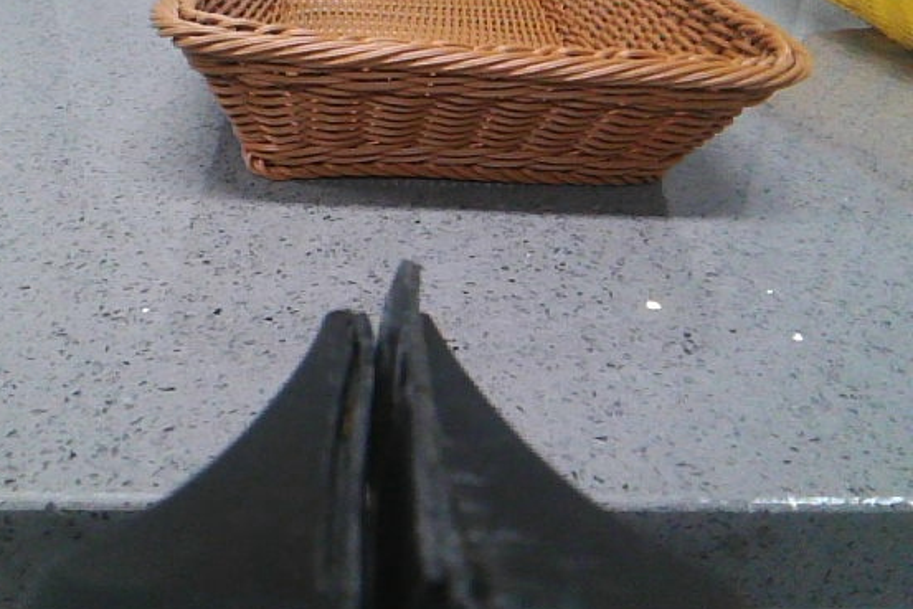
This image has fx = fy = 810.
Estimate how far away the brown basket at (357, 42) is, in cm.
29.5
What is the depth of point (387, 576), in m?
0.081
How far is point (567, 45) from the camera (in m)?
0.480
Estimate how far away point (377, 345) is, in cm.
12.1
